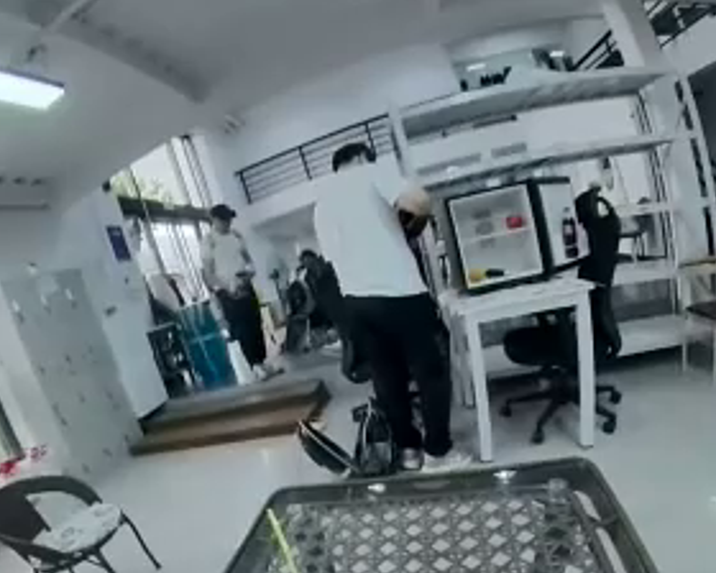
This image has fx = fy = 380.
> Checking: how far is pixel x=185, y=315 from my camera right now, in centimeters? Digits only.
411.7
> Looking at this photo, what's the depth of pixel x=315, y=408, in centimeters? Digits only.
281.3
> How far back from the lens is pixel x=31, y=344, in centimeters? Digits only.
225.0
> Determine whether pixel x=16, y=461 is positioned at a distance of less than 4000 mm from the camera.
Yep.
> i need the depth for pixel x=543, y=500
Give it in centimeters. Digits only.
57.2
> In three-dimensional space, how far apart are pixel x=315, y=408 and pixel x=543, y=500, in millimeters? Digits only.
2396
